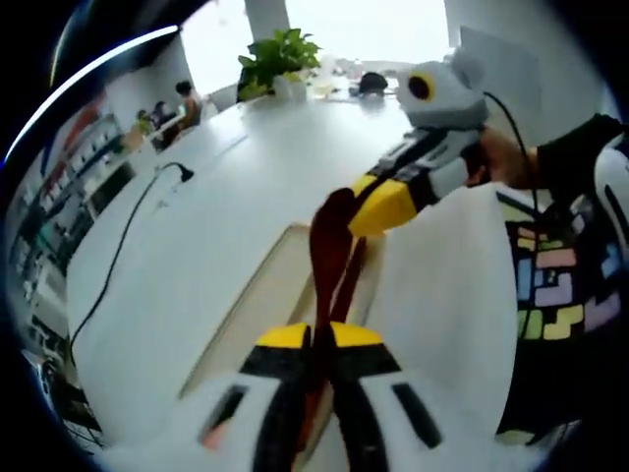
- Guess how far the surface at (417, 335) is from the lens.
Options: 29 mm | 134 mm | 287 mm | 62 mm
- 134 mm
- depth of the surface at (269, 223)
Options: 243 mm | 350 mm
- 243 mm
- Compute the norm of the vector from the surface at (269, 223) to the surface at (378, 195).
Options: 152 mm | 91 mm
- 152 mm
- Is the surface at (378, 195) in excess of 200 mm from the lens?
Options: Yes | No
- No
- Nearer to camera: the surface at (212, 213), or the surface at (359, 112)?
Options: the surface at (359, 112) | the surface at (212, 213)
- the surface at (212, 213)
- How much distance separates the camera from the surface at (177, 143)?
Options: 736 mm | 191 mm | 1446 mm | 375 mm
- 736 mm
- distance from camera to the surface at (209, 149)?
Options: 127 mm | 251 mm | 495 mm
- 495 mm
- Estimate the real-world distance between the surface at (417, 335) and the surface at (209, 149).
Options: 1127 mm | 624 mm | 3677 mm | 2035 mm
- 624 mm
